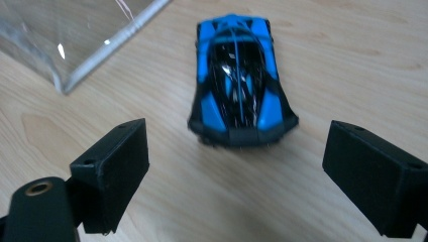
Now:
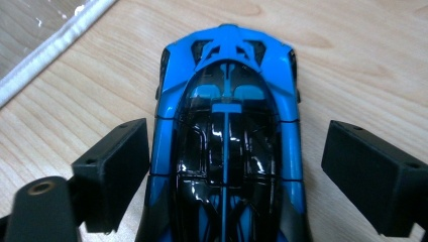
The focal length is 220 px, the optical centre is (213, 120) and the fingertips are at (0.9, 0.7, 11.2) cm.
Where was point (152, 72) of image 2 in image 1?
[186, 44]
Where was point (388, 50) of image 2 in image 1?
[325, 25]
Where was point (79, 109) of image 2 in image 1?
[144, 65]
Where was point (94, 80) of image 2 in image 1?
[151, 50]
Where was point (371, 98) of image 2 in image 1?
[317, 48]
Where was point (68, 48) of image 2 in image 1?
[133, 36]
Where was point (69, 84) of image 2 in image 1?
[136, 53]
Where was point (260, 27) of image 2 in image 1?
[249, 15]
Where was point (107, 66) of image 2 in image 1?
[158, 43]
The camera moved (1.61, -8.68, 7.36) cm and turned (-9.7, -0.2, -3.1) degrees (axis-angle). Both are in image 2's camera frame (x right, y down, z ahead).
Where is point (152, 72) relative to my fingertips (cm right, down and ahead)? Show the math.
Match in image 1: (186, 44)
Lens distortion: small
With the camera's turn undone = (186, 44) rotated by (9.7, 0.2, 3.1) degrees = (190, -2)
Disparity in y = -2 − 72 = -74 px
Pixels from centre = -2 − 120 = -122 px
Depth = (focal length × move down − pixels from centre × move ahead) ÷ disparity = (220 × (-8.68) − (-122) × 7.36) ÷ (-74) = (-1909.6 − (-897.92)) ÷ (-74) = -1011.68 ÷ (-74) = 13.7 cm
Right of the camera = (x − centre x) × depth ÷ focal length = (152 − 213) × 13.7 ÷ 220 = -3.8 cm
Down from the camera = (y − centre y) × depth ÷ focal length = (72 − 120) × 13.7 ÷ 220 = -3.0 cm
Offset = (right, down, depth) − fingertips = (-3.8, -3.0, 13.7) − (0.9, 0.7, 11.2) = (-4.7, -3.7, 2.5) cm
Would the fingertips close on that exact spot? no
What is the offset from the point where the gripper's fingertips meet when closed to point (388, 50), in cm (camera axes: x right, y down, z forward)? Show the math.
Match in image 1: (325, 25)
Lens distortion: small
With the camera's turn undone = (325, 25) rotated by (9.7, 0.2, 3.1) degrees = (343, -16)
Disparity in y = -16 − 50 = -66 px
Pixels from centre = -16 − 120 = -136 px
Depth = (focal length × move down − pixels from centre × move ahead) ÷ disparity = (220 × (-8.68) − (-136) × 7.36) ÷ (-66) = (-1909.6 − (-1000.96)) ÷ (-66) = -908.64 ÷ (-66) = 13.8 cm
Right of the camera = (x − centre x) × depth ÷ focal length = (388 − 213) × 13.8 ÷ 220 = 11.0 cm
Down from the camera = (y − centre y) × depth ÷ focal length = (50 − 120) × 13.8 ÷ 220 = -4.4 cm
Offset = (right, down, depth) − fingertips = (11.0, -4.4, 13.8) − (0.9, 0.7, 11.2) = (10.1, -5.1, 2.6) cm
Would the fingertips close on that exact spot? no
